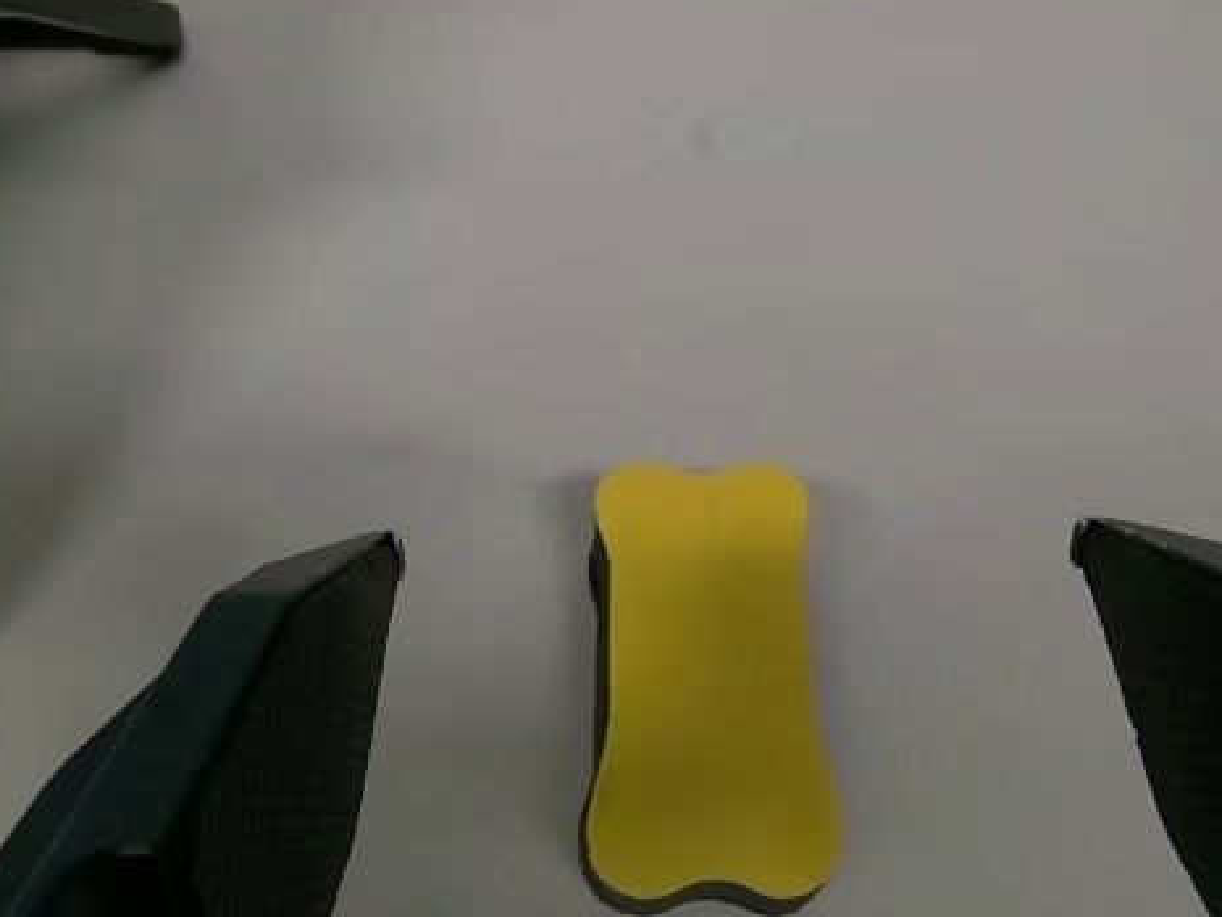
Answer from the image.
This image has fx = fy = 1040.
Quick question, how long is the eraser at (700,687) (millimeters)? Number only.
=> 69
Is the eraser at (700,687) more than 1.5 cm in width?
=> yes
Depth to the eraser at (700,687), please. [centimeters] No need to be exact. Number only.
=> 16
